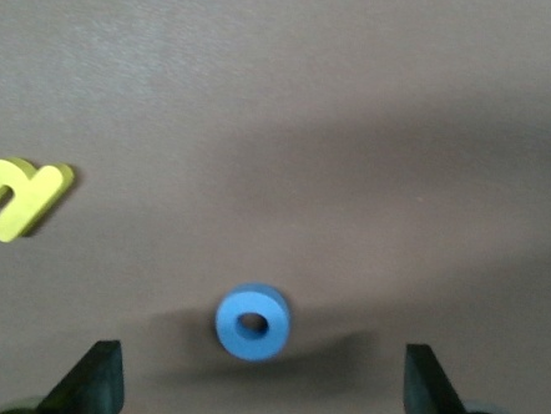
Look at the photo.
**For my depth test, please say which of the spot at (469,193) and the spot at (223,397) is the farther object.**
the spot at (223,397)

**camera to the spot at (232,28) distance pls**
152 millimetres

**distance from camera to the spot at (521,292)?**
159 millimetres

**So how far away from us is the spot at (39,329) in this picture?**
183 millimetres

